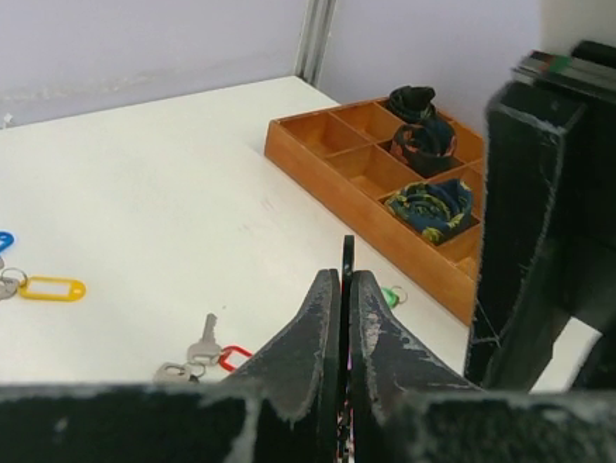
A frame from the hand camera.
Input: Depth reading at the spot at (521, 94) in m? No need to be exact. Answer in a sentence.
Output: The distance from the camera to the spot at (521, 94) is 0.12 metres.
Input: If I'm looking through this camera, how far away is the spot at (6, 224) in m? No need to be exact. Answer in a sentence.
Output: The camera sees the spot at (6, 224) at a depth of 0.51 metres.
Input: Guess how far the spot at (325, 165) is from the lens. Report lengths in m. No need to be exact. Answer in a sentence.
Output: From the viewpoint of this photo, the spot at (325, 165) is 0.59 metres away.
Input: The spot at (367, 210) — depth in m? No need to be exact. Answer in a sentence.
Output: Judging by eye, the spot at (367, 210) is 0.56 metres from the camera.
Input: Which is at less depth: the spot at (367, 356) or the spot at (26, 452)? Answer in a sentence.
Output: Of the spot at (26, 452) and the spot at (367, 356), the one nearer the lens is the spot at (26, 452).
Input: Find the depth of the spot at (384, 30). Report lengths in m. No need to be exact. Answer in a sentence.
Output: The camera's distance to the spot at (384, 30) comes out to 0.80 metres.
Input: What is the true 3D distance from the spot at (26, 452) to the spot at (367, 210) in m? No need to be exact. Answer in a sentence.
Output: The vector from the spot at (26, 452) to the spot at (367, 210) has a length of 0.54 metres.
